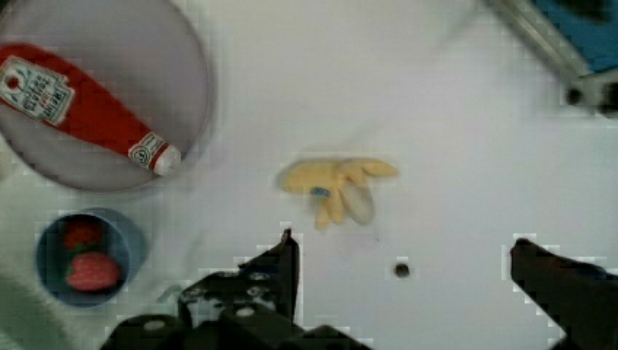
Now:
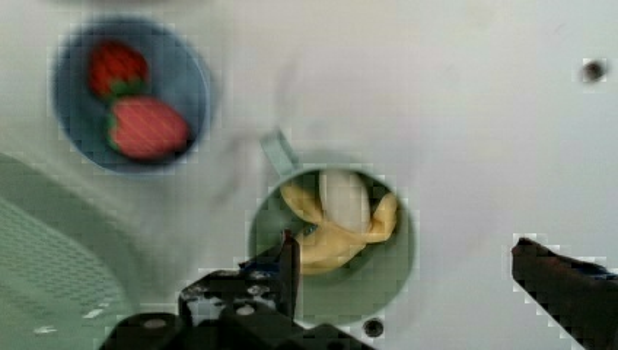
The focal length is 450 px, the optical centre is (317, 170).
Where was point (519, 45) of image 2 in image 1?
out of view
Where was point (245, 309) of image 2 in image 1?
on the gripper
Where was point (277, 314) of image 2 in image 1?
on the gripper
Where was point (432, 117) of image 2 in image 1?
out of view
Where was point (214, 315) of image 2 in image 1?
on the gripper
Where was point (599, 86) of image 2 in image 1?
out of view
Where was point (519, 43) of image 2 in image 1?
out of view
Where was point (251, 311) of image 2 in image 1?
on the gripper
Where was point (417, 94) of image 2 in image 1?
out of view
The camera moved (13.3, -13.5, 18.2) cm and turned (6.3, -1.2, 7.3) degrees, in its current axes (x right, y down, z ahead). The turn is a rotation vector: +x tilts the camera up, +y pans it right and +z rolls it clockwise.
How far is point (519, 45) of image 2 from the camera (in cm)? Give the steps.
In image 1: out of view, so can't triangulate
Depth ≈ 38.8 cm
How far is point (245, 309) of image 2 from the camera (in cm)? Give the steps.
In image 1: it moves with the camera, so can't triangulate
Depth ≈ 10.1 cm
